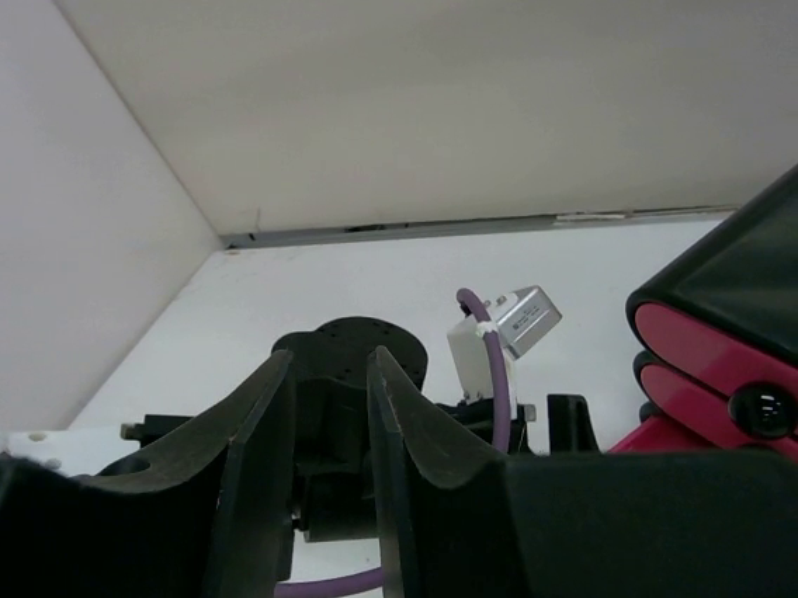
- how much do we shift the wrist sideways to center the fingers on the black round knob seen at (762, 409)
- right by 8.2 inches
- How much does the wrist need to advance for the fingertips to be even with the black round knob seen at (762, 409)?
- 1.8 inches
